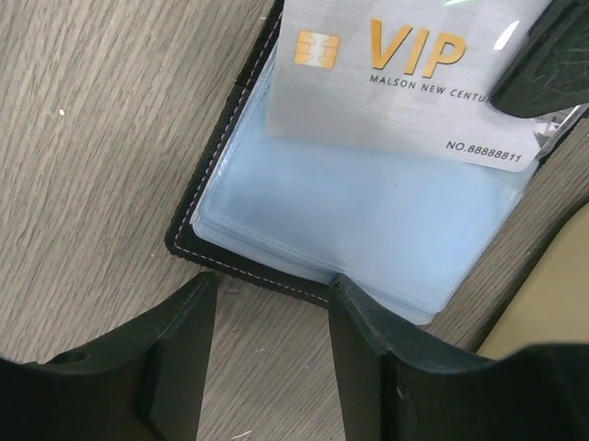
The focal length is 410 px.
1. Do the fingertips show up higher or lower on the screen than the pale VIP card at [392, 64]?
The fingertips are lower in the image.
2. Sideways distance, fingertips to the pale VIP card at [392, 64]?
Around 35 mm to the right.
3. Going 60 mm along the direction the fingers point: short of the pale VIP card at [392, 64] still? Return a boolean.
false
